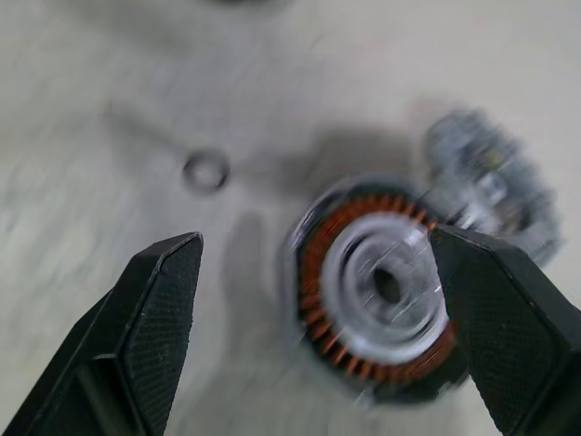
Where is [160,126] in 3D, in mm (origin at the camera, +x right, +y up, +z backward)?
(-58, 41, -162)

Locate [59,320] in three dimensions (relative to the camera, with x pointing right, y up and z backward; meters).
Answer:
(-0.084, -0.037, -0.132)

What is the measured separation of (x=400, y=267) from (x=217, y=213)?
3.13 inches

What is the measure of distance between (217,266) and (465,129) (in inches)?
6.02

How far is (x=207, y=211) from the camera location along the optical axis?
0.16 metres

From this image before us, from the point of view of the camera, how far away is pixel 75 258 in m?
0.14

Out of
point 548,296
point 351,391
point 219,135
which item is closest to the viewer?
point 548,296

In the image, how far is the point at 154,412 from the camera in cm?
6.9

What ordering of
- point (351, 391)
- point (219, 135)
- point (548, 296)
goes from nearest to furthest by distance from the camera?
1. point (548, 296)
2. point (351, 391)
3. point (219, 135)

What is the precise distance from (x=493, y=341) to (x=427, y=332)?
75mm

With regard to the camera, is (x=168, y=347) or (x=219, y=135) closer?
(x=168, y=347)

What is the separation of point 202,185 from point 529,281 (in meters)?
0.13

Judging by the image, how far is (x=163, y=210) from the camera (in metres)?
0.15

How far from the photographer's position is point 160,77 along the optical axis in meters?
0.17

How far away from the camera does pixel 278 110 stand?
0.595 ft

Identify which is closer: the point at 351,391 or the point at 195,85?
the point at 351,391

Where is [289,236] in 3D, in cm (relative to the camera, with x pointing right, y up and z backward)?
(-0.1, -0.8, -16.3)

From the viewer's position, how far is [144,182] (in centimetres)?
15.3

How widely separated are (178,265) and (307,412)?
0.10m

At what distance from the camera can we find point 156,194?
6.03 inches

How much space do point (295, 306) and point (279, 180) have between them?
58mm

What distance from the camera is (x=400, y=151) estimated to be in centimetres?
19.2

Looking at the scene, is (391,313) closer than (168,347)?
No
